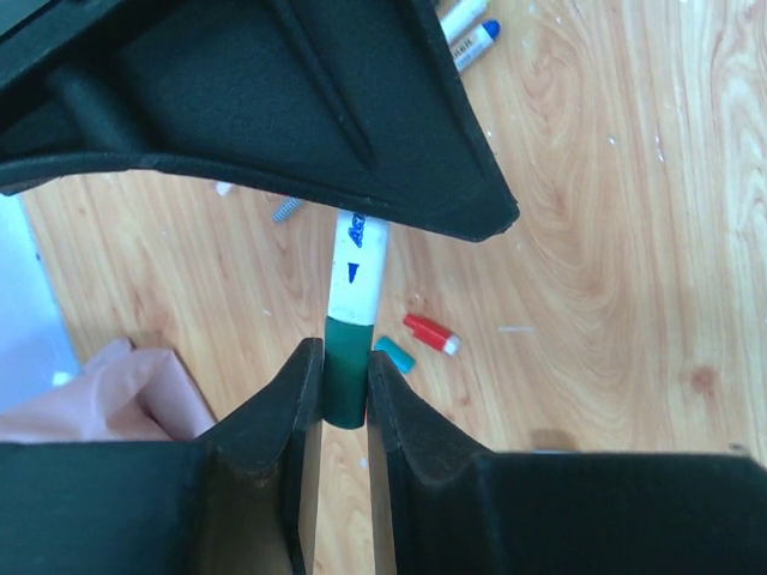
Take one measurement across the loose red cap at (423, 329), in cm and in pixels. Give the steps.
True span ≈ 4.1 cm
Opposite edges: (404, 319), (458, 348)
Span in pixels = sqrt((458 - 404)^2 + (348 - 319)^2) = 61 px
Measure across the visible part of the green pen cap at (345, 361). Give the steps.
True span ≈ 2.7 cm
Opposite edges: (339, 427), (349, 323)
Span in pixels = sqrt((349 - 339)^2 + (427 - 323)^2) = 104 px
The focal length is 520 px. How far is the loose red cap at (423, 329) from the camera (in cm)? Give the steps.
Depth = focal length * true span / span in pixels = 520 * 4.1 / 61 = 35.0 cm
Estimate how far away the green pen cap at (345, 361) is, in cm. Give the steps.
Depth = focal length * true span / span in pixels = 520 * 2.7 / 104 = 13.5 cm
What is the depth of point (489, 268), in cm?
32.9
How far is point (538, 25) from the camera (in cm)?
28.0
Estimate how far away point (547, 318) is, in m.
0.320
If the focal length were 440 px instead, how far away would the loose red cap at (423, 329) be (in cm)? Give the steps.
Depth = focal length * true span / span in pixels = 440 * 4.1 / 61 = 29.6 cm
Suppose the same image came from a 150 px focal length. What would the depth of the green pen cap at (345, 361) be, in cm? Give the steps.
Depth = focal length * true span / span in pixels = 150 * 2.7 / 104 = 3.9 cm
